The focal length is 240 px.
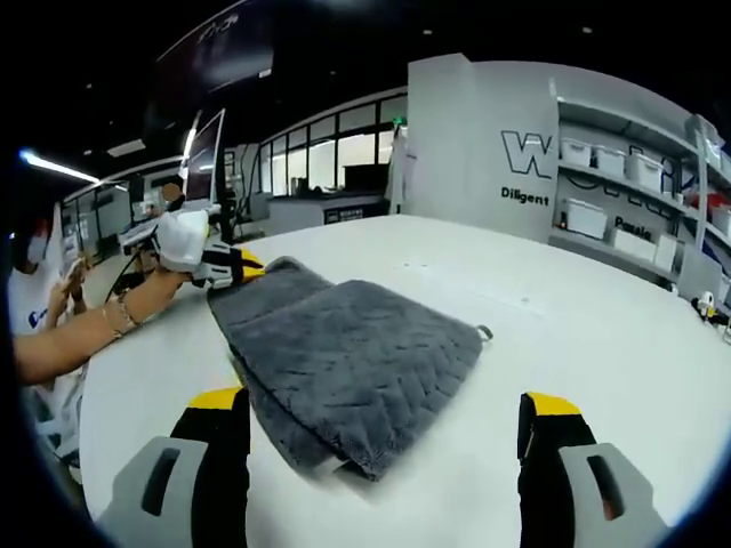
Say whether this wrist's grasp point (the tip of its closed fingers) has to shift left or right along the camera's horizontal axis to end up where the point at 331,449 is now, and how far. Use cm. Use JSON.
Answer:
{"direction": "left", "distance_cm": 3.9}

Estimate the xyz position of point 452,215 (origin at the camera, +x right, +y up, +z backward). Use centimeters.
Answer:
(81.9, 78.0, -253.7)

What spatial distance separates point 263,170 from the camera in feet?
18.449

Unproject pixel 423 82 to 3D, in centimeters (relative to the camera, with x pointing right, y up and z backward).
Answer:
(50.8, 235.5, -204.4)

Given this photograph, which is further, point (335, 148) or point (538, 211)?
point (335, 148)

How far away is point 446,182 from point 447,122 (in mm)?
706

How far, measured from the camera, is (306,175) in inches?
184.09

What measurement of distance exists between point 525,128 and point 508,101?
35.7 centimetres

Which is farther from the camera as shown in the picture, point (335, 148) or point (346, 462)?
point (335, 148)

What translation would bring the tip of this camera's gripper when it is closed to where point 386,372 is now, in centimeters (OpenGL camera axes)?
(-0.6, -0.5, -3.2)

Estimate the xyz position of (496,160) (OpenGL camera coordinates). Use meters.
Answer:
(1.213, 1.297, -2.061)

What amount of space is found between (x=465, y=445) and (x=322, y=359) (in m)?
0.122

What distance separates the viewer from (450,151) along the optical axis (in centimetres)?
226.3

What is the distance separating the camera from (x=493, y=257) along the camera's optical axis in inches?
21.61

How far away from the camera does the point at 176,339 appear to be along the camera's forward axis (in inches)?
8.61

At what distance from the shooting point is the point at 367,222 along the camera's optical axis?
917 millimetres

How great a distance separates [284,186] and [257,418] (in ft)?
20.044

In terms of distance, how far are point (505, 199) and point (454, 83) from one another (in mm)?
1453

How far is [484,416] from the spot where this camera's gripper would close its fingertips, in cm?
8.9

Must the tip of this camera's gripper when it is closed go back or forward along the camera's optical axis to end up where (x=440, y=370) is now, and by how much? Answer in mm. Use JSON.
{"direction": "forward", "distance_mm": 41}

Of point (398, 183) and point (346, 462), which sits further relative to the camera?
point (398, 183)

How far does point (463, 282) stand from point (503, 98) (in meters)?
2.617

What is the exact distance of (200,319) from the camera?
0.266 meters

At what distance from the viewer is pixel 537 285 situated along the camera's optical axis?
1.277 ft

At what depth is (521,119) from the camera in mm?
1713

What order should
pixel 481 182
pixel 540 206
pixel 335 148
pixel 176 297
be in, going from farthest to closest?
pixel 335 148 → pixel 481 182 → pixel 540 206 → pixel 176 297

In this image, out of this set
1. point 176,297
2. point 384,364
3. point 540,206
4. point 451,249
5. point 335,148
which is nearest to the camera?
point 384,364
